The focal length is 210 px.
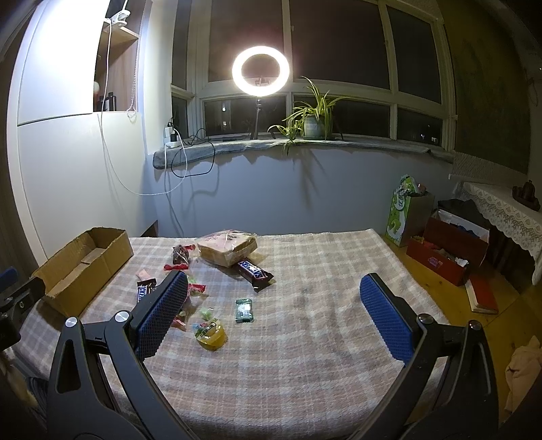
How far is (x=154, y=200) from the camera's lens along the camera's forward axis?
0.88 metres

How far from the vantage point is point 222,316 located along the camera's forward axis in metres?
0.28

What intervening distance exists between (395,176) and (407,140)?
101.1 centimetres

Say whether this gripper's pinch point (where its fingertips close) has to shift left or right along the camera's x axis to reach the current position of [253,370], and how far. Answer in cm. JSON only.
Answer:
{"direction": "left", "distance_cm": 2.2}

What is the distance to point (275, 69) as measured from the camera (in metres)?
0.84

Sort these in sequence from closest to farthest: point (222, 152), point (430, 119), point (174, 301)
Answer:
point (174, 301), point (222, 152), point (430, 119)

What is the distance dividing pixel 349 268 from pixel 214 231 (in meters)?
0.70

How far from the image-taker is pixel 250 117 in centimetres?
145.7

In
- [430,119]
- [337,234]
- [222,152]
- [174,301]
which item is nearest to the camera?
[174,301]

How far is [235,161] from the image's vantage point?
81.6cm

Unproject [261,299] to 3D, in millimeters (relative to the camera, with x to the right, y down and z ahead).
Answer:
(-16, 136, 311)

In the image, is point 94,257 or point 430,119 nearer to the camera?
point 94,257

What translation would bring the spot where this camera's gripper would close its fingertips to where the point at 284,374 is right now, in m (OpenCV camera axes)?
(0.014, 0.149, 0.059)

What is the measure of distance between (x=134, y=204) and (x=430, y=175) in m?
1.38

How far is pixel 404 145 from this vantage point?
32.35 inches

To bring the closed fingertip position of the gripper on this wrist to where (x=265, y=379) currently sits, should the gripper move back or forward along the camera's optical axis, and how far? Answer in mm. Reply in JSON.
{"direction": "forward", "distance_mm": 53}

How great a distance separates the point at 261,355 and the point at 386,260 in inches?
12.19

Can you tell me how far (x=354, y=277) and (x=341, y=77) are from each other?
1569mm

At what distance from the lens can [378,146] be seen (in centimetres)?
78.9

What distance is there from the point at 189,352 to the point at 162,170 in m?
0.81

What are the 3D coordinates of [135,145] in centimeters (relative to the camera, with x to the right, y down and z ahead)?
(-56.5, -28.5, 69.9)

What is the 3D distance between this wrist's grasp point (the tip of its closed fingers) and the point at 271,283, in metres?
0.23

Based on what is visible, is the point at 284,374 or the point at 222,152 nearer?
the point at 284,374

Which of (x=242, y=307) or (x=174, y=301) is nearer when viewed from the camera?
(x=174, y=301)

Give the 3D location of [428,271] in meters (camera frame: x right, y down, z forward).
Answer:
(0.635, 0.236, 0.646)

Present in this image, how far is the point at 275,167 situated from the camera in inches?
32.54

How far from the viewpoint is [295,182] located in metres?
0.85
